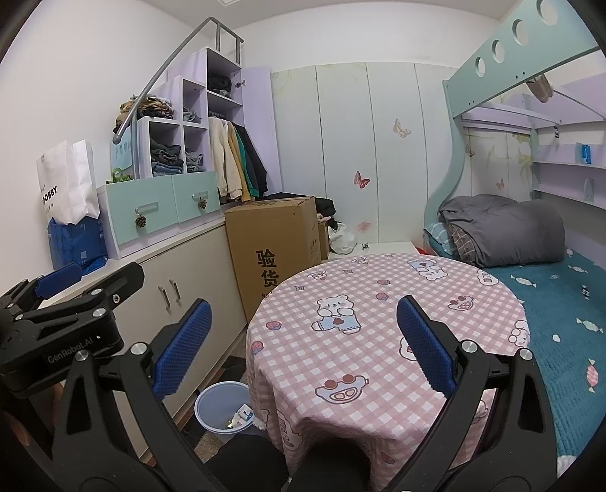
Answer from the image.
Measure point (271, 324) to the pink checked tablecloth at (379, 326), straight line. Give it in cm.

Close to 19.7 cm.

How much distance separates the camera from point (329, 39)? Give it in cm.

Depth: 142.8 cm.

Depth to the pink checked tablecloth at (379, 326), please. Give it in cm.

I'd say 36.7 cm.

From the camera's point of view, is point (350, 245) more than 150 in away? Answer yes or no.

no

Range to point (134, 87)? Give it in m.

It's roughly 0.939 m from the lens.

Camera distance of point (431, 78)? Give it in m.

1.335 m, roughly.

